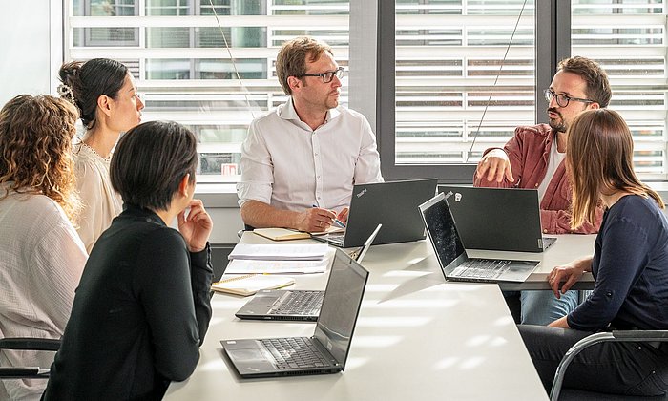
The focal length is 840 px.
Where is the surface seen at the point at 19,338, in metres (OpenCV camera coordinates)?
(-0.76, 0.34, 2.05)

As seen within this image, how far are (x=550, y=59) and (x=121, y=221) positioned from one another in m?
3.29

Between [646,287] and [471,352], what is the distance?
855mm

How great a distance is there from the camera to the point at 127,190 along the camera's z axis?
70.1 inches

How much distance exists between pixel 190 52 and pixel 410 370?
3.21 m

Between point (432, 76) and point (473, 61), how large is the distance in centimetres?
23

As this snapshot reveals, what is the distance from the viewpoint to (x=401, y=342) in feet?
6.23

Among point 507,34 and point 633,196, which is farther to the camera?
point 507,34

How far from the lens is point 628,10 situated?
451 cm

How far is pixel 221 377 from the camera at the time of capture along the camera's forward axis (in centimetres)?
168

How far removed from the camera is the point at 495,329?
1985 millimetres

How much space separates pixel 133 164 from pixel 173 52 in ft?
9.58

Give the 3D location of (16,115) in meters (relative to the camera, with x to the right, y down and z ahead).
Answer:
(-0.84, -0.23, 2.22)

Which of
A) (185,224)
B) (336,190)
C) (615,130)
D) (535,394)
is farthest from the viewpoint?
(336,190)

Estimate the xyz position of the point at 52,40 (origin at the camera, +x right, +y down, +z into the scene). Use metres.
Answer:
(-1.50, -0.85, 4.49)

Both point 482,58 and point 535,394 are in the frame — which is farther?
point 482,58

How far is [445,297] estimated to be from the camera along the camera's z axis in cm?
234

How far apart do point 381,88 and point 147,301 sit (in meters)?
3.08

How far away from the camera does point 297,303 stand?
2.23 meters

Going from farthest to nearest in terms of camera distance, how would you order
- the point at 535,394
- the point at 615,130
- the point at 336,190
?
the point at 336,190, the point at 615,130, the point at 535,394

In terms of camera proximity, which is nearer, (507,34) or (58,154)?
(58,154)

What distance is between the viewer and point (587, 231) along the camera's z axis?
11.1 ft

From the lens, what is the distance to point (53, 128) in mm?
2250
